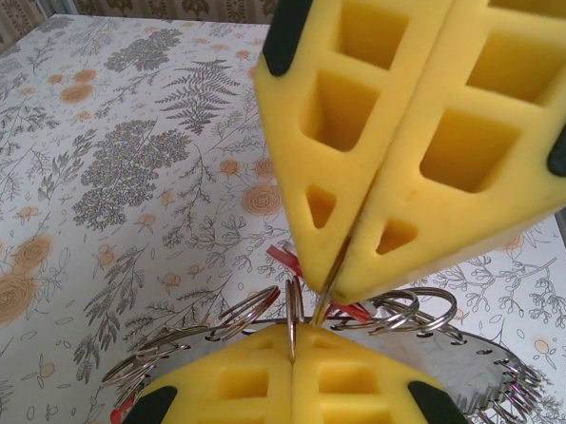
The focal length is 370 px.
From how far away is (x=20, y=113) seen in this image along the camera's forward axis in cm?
44.4

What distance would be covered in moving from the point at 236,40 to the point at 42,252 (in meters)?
0.386

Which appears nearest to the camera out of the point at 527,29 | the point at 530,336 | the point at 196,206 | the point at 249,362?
the point at 527,29

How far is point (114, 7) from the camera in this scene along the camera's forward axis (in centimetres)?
65.1

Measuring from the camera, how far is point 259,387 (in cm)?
7.3

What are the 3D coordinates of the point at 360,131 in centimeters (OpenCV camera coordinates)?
(1.4, -1.4, 6.5)

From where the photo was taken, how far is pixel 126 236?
0.322 metres

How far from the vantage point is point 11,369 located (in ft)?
0.837

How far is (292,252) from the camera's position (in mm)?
307

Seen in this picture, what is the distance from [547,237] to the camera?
0.304 metres

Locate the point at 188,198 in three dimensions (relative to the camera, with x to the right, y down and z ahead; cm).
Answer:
(-8.8, -1.3, 34.7)

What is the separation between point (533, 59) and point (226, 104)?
41.6cm

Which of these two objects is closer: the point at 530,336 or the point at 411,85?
the point at 411,85

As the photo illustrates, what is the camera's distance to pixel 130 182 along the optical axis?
1.192 ft

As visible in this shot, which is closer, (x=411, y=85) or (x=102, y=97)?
(x=411, y=85)

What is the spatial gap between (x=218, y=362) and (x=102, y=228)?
29.7 centimetres

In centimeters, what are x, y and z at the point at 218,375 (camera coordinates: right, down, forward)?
(-1.2, 3.1, 7.1)

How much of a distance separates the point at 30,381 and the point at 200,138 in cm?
25.9

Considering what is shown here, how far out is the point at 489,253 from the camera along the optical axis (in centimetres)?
29.7

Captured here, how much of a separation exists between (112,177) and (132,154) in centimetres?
3.5

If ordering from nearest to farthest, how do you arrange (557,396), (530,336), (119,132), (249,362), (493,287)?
(249,362) → (557,396) → (530,336) → (493,287) → (119,132)

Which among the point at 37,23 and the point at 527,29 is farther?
the point at 37,23

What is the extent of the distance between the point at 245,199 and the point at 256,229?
0.120 feet
